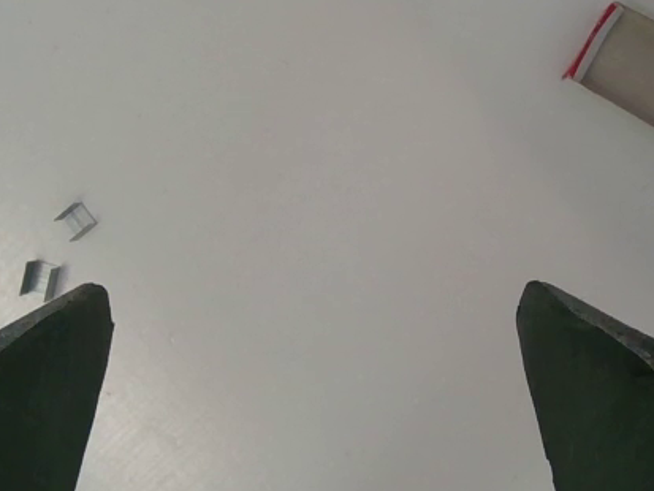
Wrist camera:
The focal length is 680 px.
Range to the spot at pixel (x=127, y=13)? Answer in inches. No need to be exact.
Approx. 12in.
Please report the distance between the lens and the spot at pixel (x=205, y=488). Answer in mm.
Approx. 319mm.
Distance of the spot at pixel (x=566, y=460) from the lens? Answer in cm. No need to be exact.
Approx. 12cm.
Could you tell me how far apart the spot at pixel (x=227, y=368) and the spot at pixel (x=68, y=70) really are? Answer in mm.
Approx. 156mm.
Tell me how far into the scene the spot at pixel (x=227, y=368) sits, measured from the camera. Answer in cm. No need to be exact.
Approx. 31cm.
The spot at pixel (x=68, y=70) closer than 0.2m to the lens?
Nope.
